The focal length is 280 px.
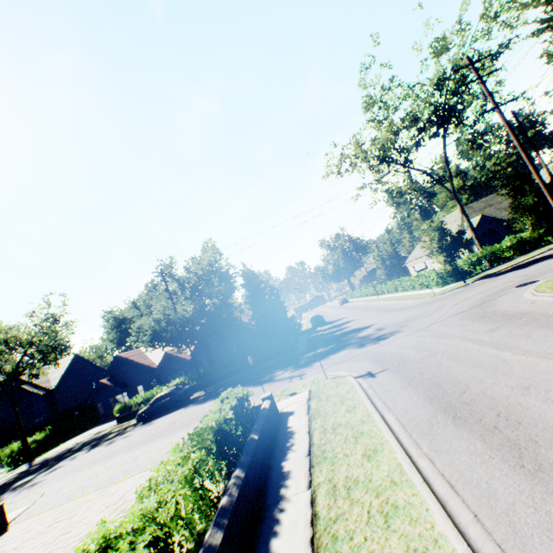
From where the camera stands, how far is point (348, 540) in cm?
430

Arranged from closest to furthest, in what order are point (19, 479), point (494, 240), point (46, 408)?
point (19, 479)
point (494, 240)
point (46, 408)

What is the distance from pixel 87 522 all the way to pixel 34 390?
4044 centimetres

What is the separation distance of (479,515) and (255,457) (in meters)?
4.97

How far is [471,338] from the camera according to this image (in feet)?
35.2

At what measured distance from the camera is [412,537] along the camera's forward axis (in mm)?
3920

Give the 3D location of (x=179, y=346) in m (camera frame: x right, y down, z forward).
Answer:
(-10.31, 7.47, 29.31)

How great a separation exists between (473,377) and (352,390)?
3.99 metres

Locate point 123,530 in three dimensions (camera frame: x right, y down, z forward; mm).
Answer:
(-2318, 3834, 4180)

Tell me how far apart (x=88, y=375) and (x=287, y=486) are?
172ft

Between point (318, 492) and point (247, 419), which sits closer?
point (318, 492)

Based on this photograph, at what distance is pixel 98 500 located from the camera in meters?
10.5

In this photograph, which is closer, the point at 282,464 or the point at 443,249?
the point at 282,464

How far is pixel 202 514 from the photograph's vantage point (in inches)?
206

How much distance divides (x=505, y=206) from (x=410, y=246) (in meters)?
42.0

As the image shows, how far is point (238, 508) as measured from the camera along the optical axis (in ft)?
17.9

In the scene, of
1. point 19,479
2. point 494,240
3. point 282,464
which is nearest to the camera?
point 282,464

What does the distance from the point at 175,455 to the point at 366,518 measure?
4195 mm

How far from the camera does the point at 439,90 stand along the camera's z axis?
2558 centimetres

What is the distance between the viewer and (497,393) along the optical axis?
6566mm

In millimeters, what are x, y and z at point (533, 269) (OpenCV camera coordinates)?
(16705, -477, 17969)

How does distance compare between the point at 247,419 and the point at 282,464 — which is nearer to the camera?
the point at 282,464

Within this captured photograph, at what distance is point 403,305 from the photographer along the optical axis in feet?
86.3
